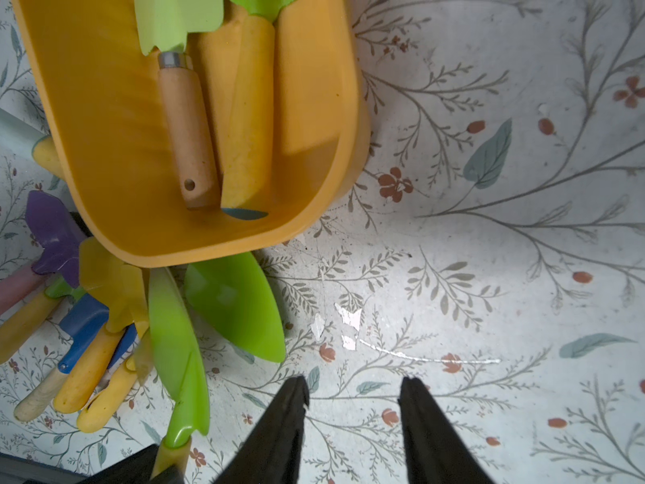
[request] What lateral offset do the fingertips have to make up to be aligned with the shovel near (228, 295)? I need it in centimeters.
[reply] Left 9.5 centimeters.
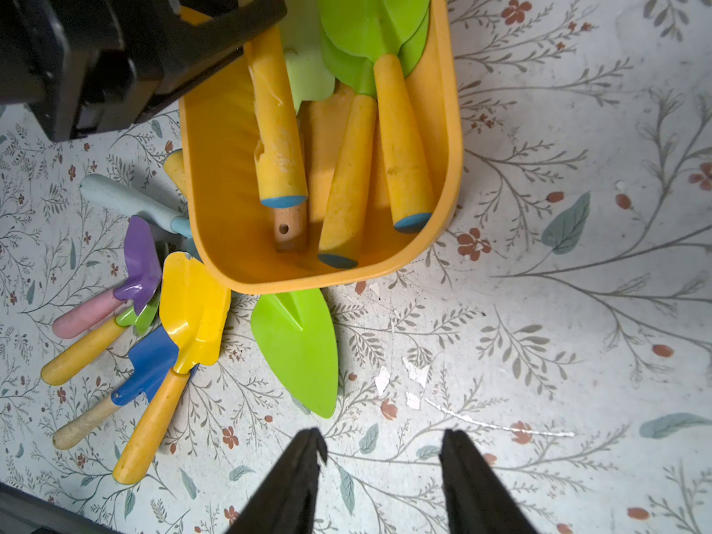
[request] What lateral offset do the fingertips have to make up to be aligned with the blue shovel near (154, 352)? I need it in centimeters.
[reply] Left 22.6 centimeters.
